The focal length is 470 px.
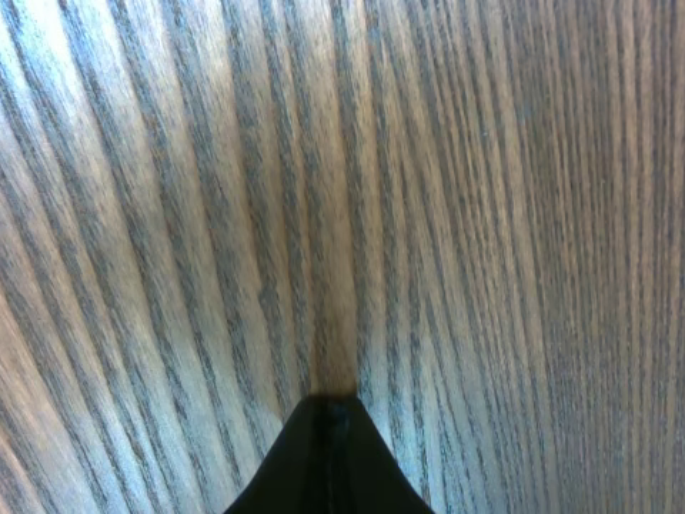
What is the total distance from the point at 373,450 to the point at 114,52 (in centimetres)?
7.1

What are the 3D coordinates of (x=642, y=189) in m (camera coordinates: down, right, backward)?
(-0.012, 0.054, -0.083)

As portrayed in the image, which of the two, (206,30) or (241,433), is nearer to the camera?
(206,30)

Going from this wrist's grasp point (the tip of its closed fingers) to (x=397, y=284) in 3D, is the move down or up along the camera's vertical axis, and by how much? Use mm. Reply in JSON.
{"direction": "up", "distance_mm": 29}

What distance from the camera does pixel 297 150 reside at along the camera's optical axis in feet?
0.250

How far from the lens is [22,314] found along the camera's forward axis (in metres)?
0.083

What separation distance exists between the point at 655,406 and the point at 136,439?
4.43 inches

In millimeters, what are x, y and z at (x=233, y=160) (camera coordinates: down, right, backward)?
(-16, -18, -76)

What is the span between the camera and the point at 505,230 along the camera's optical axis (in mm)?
84

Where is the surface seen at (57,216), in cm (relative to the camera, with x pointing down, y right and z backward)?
(-0.7, -4.8, -7.7)

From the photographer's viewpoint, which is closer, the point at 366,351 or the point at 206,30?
the point at 206,30

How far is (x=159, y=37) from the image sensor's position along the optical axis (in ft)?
0.224

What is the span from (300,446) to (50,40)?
0.234 ft

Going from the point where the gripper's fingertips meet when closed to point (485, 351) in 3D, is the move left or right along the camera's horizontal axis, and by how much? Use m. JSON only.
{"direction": "right", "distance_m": 0.032}

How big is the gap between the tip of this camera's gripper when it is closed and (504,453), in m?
0.042

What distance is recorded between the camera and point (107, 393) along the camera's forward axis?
0.091m

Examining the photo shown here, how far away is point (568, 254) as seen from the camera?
87 millimetres

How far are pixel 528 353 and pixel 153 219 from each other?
0.077 metres

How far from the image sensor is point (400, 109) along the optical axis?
7.5 centimetres

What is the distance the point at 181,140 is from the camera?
74mm

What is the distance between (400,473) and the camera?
0.064m

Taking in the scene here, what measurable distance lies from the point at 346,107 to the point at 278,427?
0.215ft

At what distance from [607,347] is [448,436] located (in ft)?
0.124

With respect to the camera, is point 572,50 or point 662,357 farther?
point 662,357

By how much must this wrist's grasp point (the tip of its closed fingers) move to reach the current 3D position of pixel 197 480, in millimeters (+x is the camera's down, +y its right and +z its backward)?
(15, -29, -6)
